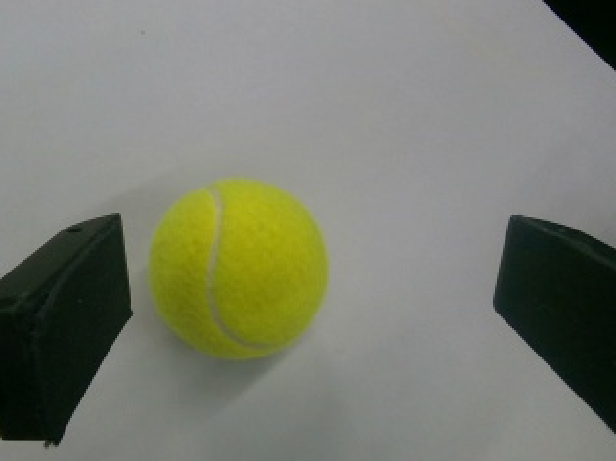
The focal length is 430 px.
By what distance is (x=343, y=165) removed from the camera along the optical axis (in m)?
0.247

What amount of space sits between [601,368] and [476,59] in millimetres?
309

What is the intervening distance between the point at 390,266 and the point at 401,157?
75 mm

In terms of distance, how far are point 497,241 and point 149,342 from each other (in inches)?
8.21

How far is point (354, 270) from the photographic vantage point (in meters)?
0.222

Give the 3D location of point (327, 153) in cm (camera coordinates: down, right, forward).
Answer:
(-4.4, 1.1, 24.6)

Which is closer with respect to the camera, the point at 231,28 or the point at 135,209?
the point at 135,209

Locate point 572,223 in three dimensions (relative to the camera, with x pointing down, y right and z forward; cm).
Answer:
(-0.5, 17.6, 30.1)

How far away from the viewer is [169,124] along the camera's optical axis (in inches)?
8.41

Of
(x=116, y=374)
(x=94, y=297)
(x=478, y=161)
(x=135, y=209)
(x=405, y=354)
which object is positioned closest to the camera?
(x=94, y=297)

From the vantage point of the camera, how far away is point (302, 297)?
0.141 meters

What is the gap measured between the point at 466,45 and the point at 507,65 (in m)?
0.038

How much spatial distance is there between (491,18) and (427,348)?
297 mm

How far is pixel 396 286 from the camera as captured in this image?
0.227 meters

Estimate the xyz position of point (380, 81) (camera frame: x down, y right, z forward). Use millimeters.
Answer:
(-100, 47, 287)

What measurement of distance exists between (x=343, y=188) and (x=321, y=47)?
0.344 feet

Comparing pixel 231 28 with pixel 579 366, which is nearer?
pixel 579 366

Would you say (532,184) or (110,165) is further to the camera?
(532,184)

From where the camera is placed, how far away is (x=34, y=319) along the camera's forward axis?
6.0cm

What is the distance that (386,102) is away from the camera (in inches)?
11.08

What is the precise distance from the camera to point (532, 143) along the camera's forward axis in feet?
1.053

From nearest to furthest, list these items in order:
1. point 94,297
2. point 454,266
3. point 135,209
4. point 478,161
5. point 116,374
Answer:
point 94,297, point 116,374, point 135,209, point 454,266, point 478,161

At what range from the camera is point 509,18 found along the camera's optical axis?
379mm
